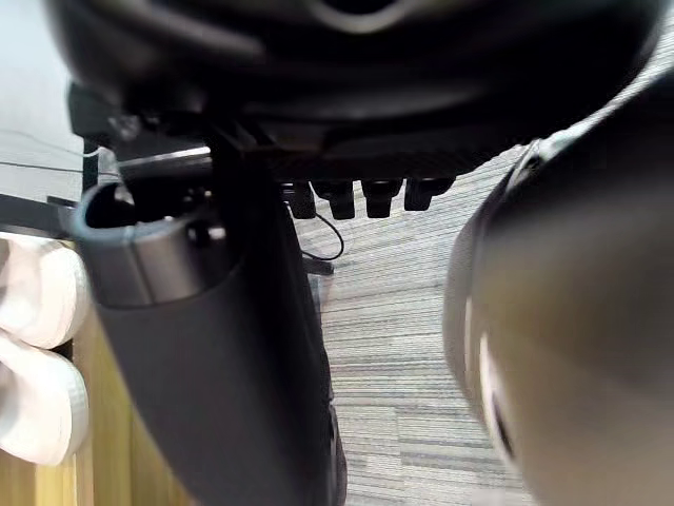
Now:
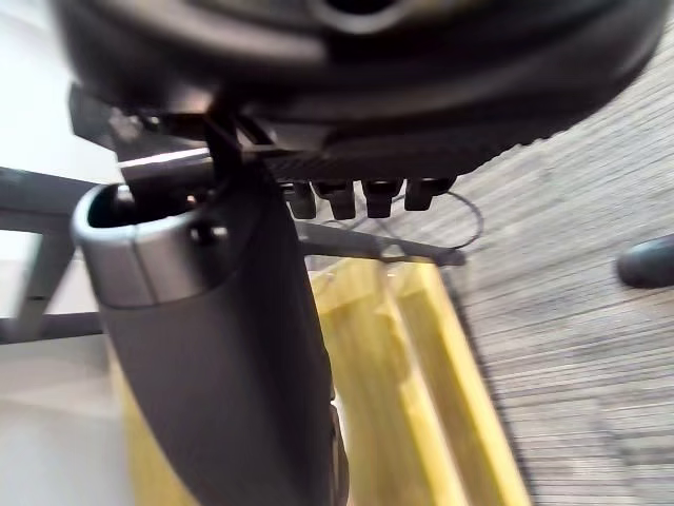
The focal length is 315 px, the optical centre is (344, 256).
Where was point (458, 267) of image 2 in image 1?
[325, 276]
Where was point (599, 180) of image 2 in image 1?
[440, 231]
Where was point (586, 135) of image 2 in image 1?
hidden
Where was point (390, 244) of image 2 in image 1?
hidden
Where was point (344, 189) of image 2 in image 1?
on the gripper
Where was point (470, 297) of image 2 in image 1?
[328, 305]
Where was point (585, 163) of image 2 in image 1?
[434, 214]
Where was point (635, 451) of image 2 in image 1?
[411, 454]
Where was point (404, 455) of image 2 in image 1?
hidden
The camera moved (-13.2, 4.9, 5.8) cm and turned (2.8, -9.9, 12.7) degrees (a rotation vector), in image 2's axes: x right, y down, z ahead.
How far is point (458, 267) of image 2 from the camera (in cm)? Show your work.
Match in image 1: (325, 276)
Lens distortion: small
Corrected for the turn = (325, 276) rotated by (-2.8, 9.9, -12.7) degrees = (386, 289)
Parallax in x = 386 - 458 = -72 px
Pixels from centre = 386 - 344 = 42 px
Depth = (focal length * move right - pixels from centre * move ahead) / parallax = (315 * (-13.2) - 42 * 5.8) / (-72) = (-4158 - 243.6) / (-72) = -4401.6 / (-72) = 61.1 cm
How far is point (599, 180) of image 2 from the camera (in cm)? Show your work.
Match in image 1: (440, 231)
Lens distortion: small
Corrected for the turn = (440, 231) rotated by (-2.8, 9.9, -12.7) degrees = (495, 217)
Parallax in x = 495 - 599 = -104 px
Pixels from centre = 495 - 344 = 151 px
Depth = (focal length * move right - pixels from centre * move ahead) / parallax = (315 * (-13.2) - 151 * 5.8) / (-104) = (-4158 - 875.8) / (-104) = -5033.8 / (-104) = 48.4 cm
